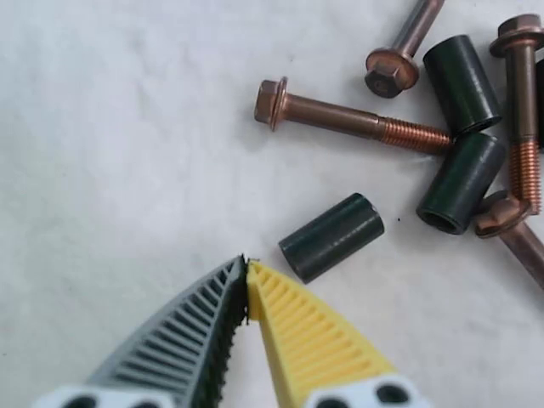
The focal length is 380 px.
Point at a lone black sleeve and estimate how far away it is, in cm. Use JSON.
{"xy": [331, 238], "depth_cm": 14.1}
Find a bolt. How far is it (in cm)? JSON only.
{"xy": [341, 116], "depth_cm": 14.7}
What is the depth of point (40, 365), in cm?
14.4
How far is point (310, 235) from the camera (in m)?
0.144
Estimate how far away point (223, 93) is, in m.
0.164
